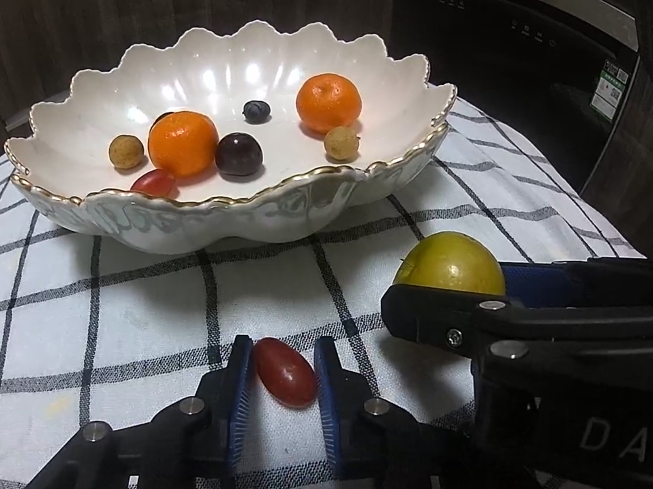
[request] Out of the green-yellow fruit at column 447, row 260 and the small brown round fruit at column 123, row 150, which is closer in?
[reply] The green-yellow fruit
[request] In the real world, how wide is the dark purple grape at column 238, row 150, in mm?
[reply] Approximately 27 mm
[request] Depth of the dark purple grape at column 238, row 150 from the viewer, in mm?
[reply] Approximately 176 mm
